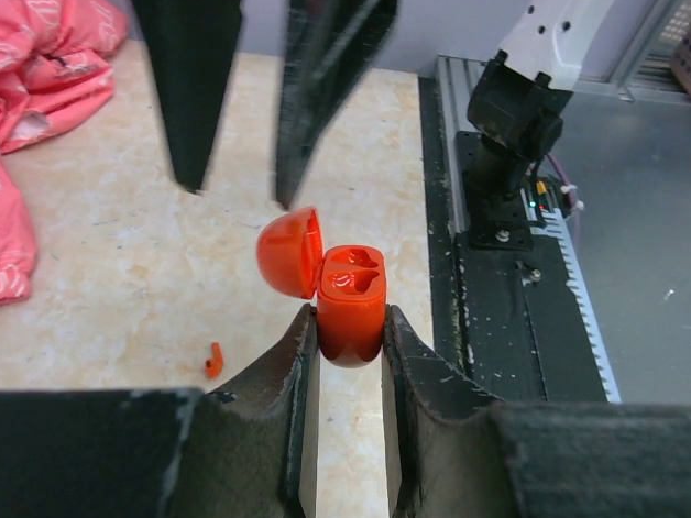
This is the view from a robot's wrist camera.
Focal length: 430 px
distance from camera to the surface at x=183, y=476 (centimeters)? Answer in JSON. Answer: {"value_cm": 3.7}
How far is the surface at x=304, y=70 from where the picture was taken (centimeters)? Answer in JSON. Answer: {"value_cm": 10.6}
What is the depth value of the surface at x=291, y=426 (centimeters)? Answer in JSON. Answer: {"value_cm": 7.4}
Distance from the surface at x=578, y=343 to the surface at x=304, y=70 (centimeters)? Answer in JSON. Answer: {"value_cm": 37.5}
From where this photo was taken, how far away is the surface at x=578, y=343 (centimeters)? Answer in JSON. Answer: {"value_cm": 38.4}
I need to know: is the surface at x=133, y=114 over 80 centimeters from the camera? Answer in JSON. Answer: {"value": false}
